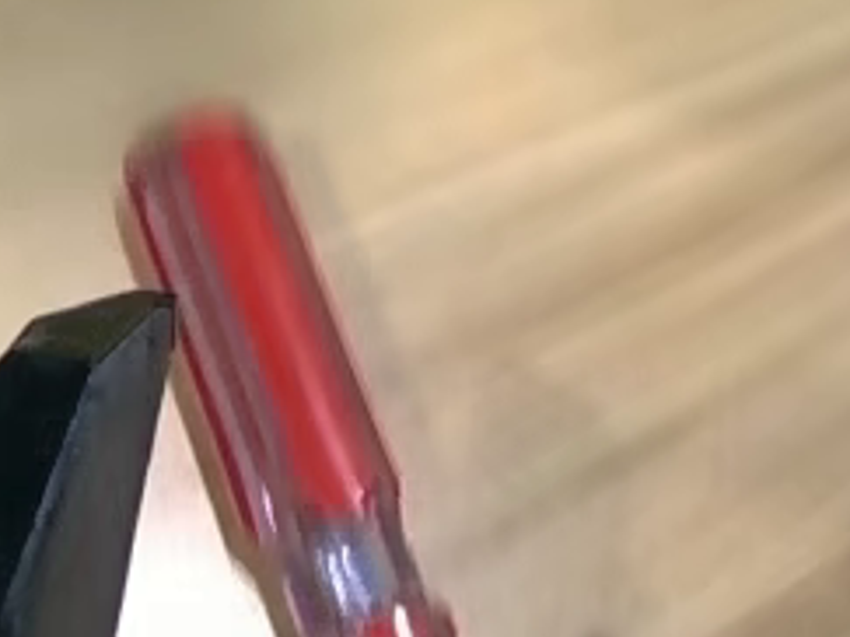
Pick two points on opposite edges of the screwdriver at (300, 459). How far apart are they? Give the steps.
Actual span ≈ 2.2 cm
Edges: (226, 483), (380, 435)
Span in pixels = √((380 - 226)² + (483 - 435)²) = 161 px
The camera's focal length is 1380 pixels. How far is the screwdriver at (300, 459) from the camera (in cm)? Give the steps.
Depth = focal length × actual span / span in pixels = 1380 × 2.2 / 161 = 18.9 cm
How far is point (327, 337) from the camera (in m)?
0.20
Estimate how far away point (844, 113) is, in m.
0.24
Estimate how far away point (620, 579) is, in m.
0.20
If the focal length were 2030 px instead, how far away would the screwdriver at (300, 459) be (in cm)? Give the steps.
Depth = focal length × actual span / span in pixels = 2030 × 2.2 / 161 = 27.7 cm
